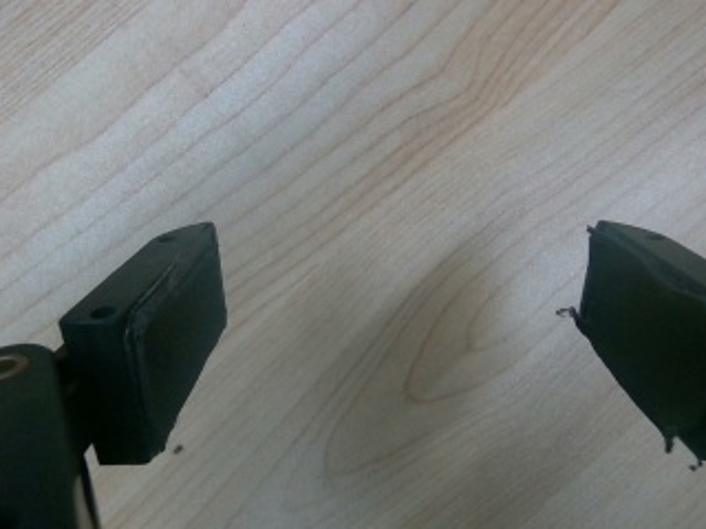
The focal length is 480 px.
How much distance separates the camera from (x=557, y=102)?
13.4cm

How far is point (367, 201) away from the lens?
134 millimetres

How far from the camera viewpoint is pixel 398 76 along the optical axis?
13.5 cm

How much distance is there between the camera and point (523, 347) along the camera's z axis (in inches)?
5.23

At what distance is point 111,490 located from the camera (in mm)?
133

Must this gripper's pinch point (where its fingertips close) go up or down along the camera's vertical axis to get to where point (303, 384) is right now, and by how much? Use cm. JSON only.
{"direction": "down", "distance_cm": 3.8}

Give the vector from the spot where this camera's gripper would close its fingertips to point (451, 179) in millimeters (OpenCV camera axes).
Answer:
(19, -19, 27)

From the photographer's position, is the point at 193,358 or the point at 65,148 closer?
the point at 193,358

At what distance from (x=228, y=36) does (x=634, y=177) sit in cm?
12.2

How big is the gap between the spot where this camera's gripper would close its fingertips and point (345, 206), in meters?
0.03

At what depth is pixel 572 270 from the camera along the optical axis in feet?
0.44

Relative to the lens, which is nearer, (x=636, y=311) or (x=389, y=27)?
(x=636, y=311)

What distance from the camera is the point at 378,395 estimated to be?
0.436 feet

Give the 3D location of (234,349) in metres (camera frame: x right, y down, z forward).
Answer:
(-0.032, 0.024, 0.134)

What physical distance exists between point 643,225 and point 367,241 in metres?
0.08

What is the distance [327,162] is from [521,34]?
67mm

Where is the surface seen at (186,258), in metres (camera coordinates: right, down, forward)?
(-0.030, -0.001, 0.088)

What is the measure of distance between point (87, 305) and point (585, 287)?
0.09 metres

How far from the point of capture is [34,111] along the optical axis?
0.14 meters

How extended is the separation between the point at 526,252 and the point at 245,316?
8.0cm

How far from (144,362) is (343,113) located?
0.09 m

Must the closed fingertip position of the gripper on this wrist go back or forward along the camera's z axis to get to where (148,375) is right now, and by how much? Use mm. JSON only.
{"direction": "back", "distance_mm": 35}

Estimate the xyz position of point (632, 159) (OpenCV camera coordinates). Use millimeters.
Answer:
(80, -30, 134)

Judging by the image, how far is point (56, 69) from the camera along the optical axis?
0.14 m
